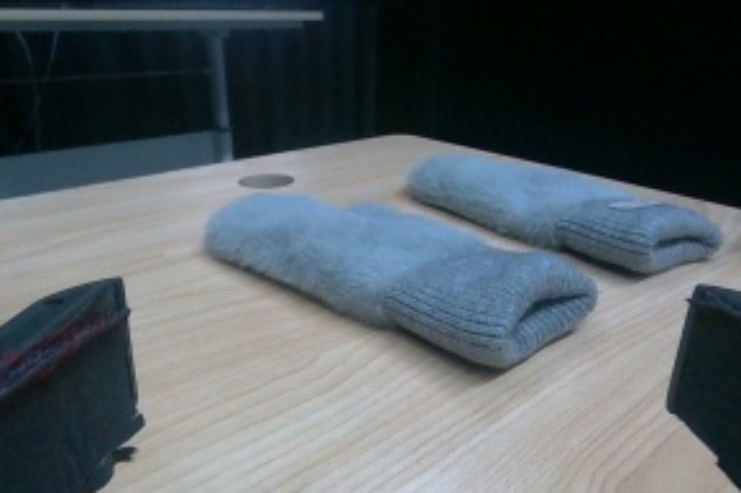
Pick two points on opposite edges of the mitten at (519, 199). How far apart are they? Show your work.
True size: about 21.2 cm
Endpoints: (411, 171), (713, 250)
Size in the image = sqrt((713 - 411)^2 + (250 - 171)^2) = 312 px
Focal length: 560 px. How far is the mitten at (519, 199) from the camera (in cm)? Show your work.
Depth = focal length * true size / size in the image = 560 * 21.2 / 312 = 38.1 cm
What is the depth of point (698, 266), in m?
0.332
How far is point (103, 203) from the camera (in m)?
0.443
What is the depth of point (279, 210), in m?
0.332
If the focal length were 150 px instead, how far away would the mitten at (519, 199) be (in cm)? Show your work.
Depth = focal length * true size / size in the image = 150 * 21.2 / 312 = 10.2 cm
